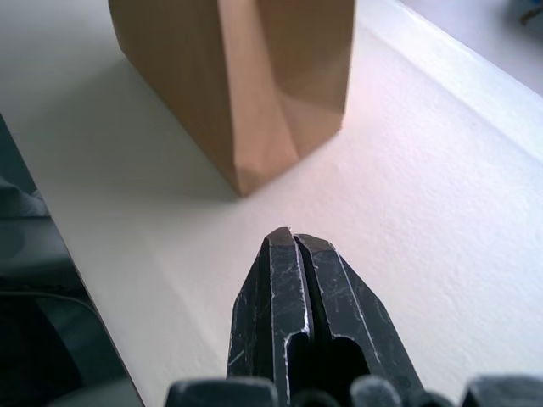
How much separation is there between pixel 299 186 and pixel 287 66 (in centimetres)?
7.5

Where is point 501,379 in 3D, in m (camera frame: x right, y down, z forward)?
(0.034, 0.025, 0.048)

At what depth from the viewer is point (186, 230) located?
0.210 m

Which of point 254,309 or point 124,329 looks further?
point 124,329

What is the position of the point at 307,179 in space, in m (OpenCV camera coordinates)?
(0.027, -0.016, 0.220)

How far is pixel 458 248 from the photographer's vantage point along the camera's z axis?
19.0cm

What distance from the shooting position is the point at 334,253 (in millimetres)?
76

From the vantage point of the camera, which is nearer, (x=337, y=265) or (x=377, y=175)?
(x=337, y=265)

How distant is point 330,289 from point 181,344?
143 millimetres

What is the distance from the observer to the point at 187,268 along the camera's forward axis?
7.87 inches

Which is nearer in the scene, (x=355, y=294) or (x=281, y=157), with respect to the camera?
(x=355, y=294)

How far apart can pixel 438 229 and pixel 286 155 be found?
101mm

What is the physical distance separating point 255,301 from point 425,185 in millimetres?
182

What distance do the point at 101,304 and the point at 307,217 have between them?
5.18 inches

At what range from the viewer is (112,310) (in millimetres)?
191

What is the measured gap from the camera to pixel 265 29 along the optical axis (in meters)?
0.155

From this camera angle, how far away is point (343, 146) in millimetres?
231

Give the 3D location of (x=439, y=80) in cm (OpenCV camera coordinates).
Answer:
(13.6, -9.7, 25.9)

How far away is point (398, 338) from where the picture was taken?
0.200 ft

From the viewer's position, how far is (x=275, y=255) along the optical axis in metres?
0.073

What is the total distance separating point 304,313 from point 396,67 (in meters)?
0.262
